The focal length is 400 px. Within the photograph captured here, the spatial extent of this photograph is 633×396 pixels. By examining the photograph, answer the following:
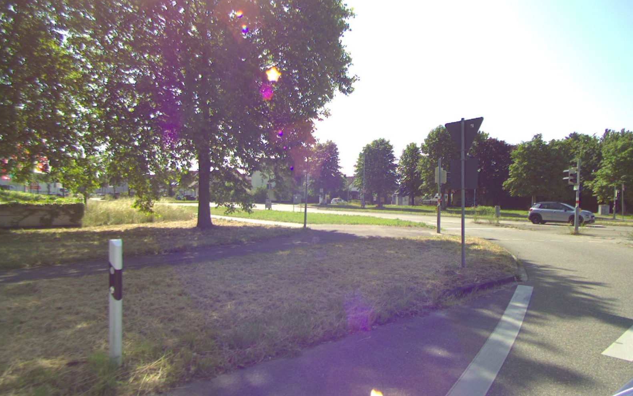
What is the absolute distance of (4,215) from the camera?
63.3 ft

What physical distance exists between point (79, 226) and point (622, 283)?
23801 mm

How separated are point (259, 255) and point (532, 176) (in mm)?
50904

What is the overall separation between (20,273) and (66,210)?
15.6 metres

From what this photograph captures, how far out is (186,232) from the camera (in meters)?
18.3

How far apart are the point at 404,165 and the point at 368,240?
6256 cm

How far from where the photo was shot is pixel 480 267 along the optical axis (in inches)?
326

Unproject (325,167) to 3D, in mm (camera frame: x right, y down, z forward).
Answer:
(1519, -5086, 68995)

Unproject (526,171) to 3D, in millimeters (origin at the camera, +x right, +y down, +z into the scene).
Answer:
(26188, -3123, 50658)

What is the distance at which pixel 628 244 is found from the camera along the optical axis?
14892 millimetres

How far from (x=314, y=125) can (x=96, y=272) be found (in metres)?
14.7

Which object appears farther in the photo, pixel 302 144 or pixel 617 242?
pixel 302 144

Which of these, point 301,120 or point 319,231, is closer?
point 301,120

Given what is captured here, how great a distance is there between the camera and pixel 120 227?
2224 cm

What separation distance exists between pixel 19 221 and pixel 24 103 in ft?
20.5

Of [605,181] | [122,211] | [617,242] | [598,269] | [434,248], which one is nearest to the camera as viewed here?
[598,269]

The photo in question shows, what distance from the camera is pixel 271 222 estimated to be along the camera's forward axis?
83.2 ft

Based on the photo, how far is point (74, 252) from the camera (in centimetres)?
1110

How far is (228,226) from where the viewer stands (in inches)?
840

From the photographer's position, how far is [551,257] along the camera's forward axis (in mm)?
11071

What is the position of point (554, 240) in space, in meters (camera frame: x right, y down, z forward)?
(9.55, 1.63, 16.32)

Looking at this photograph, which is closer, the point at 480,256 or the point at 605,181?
the point at 480,256

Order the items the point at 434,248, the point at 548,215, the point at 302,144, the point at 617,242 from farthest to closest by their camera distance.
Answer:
the point at 548,215
the point at 302,144
the point at 617,242
the point at 434,248
